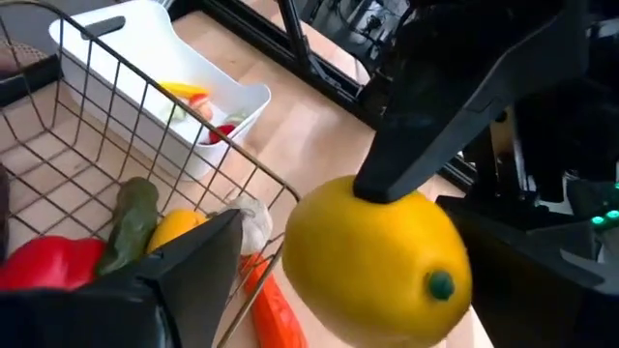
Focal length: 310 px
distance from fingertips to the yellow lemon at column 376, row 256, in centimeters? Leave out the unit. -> 3.0
